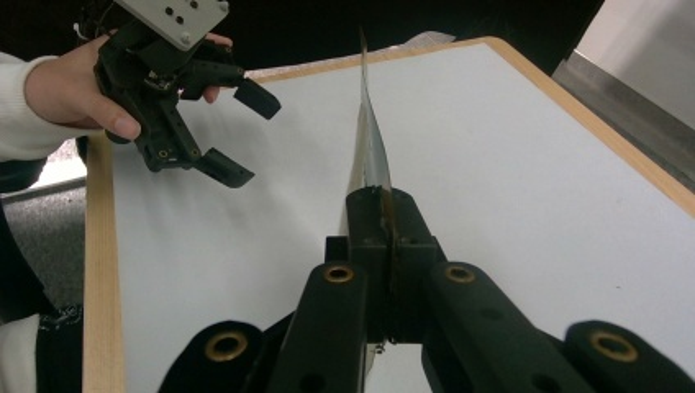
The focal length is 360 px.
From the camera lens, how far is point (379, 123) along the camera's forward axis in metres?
0.395

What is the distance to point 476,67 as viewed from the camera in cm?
47.2

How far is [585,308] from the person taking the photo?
280 millimetres

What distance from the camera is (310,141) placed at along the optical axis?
37.1 cm

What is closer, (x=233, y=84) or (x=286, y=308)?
(x=286, y=308)

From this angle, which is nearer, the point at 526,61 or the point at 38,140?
the point at 38,140

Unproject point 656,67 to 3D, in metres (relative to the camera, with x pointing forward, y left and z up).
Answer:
(1.339, -1.171, 0.486)

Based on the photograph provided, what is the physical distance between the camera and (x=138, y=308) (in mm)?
259

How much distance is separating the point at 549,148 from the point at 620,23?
148.4cm

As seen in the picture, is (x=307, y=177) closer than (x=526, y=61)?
Yes

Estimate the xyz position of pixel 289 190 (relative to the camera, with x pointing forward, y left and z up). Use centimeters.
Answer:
(33.1, 5.3, 0.5)

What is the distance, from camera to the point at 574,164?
1.230ft

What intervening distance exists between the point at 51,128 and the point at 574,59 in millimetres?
1915

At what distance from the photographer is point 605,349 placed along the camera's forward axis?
55 mm

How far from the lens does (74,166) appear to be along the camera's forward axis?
43.98 inches

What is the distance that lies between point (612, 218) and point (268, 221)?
0.321 meters

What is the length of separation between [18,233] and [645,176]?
137.7 centimetres

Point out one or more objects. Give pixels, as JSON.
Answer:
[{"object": "thin pouch", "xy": [371, 140]}]
